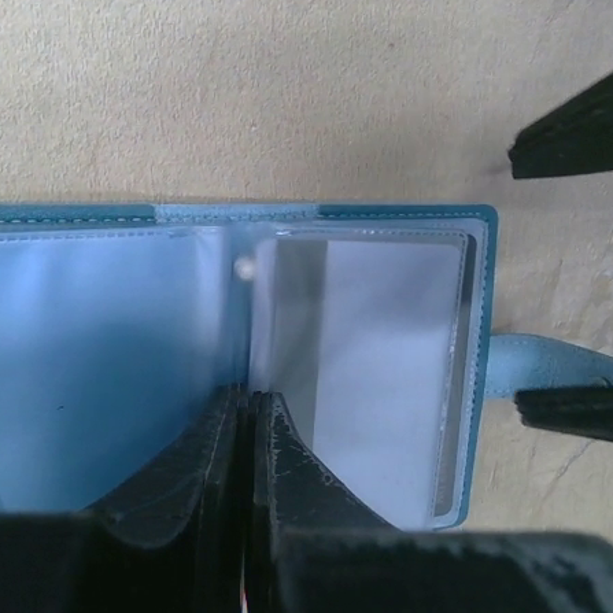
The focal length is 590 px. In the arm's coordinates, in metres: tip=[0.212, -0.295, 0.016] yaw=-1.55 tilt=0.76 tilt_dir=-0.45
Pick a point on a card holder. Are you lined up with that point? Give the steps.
Card holder: at (62, 342)
Spot straight below the gripper: (239, 390)
Gap right in the image: about -0.044 m
Gap up in the image: about 0.019 m
Image right, in the arm's axes = (cos(yaw), sin(yaw)) = (cos(-1.55), sin(-1.55)) = (0.021, -1.000)
Image up, in the arm's axes = (-sin(yaw), cos(yaw)) = (1.000, 0.021)
Move = gap right * image right + gap up * image up = -0.044 * (0.021, -1.000) + 0.019 * (1.000, 0.021) = (0.018, 0.044) m
Goal = tip + move = (0.212, -0.295) + (0.018, 0.044) = (0.230, -0.251) m
Distance to move = sqrt(0.018^2 + 0.044^2) = 0.048 m
Lined up (within 0.02 m)? 0.048 >= 0.02, so no
